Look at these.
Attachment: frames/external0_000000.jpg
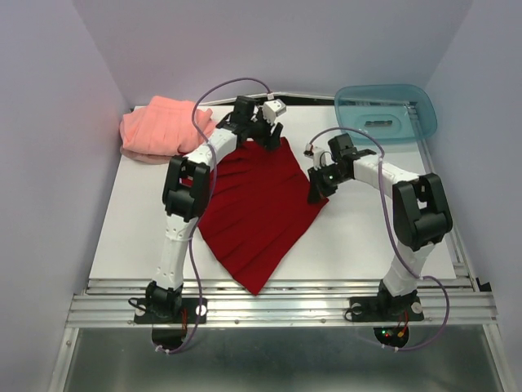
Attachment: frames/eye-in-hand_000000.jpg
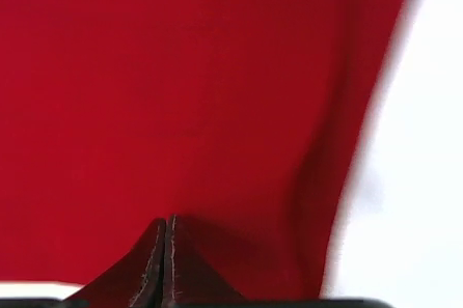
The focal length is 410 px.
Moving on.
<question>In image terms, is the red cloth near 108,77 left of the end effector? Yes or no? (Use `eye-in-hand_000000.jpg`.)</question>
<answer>Yes.</answer>
